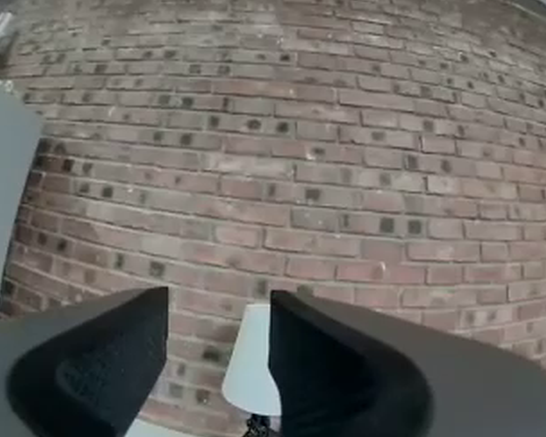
### In this image, is the surface at x=339, y=101 over 300 millimetres away from the camera?
yes

### Is the surface at x=307, y=219 in excess of 300 millimetres from the lens?
yes

### depth from camera for the surface at x=172, y=253
approx. 646 millimetres

### I'm checking: the surface at x=185, y=0 further than 600 millimetres from the camera?
yes

### How far does the surface at x=357, y=231 lie from the point of view of this shot?
approx. 684 millimetres

